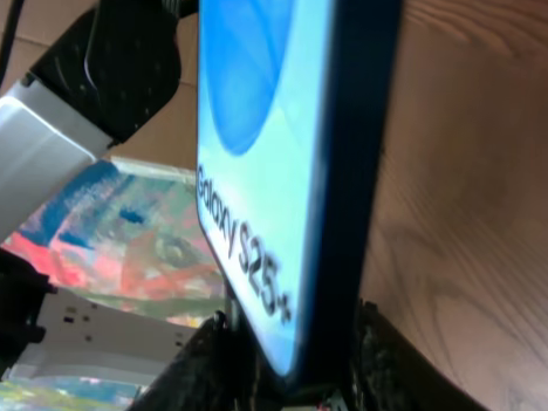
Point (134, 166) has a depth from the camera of 0.88 metres.
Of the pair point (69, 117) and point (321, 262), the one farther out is point (69, 117).
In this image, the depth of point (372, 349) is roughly 0.07 metres.
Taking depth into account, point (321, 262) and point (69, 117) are 0.19 metres apart.
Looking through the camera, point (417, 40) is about 0.46 metres away.
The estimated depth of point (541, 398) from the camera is 0.27 metres.
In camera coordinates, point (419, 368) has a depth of 0.06 metres.
